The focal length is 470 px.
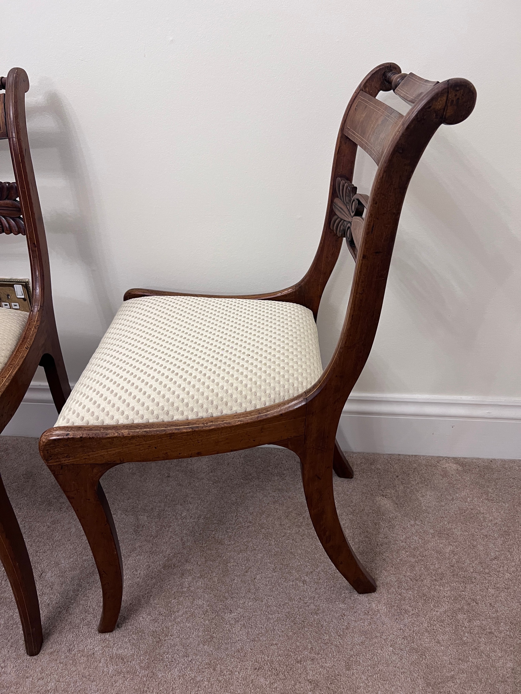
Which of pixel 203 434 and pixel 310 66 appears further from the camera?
pixel 310 66

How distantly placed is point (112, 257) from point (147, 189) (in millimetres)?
185

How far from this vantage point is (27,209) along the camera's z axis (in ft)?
2.80

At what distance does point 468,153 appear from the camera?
36.4 inches

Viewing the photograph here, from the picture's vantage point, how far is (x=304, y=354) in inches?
31.5

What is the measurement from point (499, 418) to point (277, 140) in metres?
0.88

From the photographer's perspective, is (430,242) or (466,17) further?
(430,242)

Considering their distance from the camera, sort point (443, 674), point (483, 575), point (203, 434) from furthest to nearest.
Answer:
point (483, 575) > point (443, 674) > point (203, 434)

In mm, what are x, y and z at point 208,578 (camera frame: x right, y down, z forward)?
(-109, 481, 980)

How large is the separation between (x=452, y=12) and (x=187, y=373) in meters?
0.77

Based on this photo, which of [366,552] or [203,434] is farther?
[366,552]

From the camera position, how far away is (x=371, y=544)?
41.1 inches

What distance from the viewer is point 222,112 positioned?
3.03ft

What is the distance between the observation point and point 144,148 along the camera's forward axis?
0.96 meters

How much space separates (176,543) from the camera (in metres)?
1.05

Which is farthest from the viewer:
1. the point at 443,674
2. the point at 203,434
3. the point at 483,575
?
the point at 483,575

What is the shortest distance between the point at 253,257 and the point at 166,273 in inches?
8.2

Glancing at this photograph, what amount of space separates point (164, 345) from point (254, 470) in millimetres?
569

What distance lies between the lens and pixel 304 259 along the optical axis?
1060 millimetres

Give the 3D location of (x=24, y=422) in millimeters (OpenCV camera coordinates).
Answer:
(-668, 214, 1335)

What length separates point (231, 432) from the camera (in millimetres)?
701

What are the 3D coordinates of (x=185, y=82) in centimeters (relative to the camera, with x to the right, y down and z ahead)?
(-14, -50, 90)

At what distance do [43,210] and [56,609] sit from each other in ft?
2.72
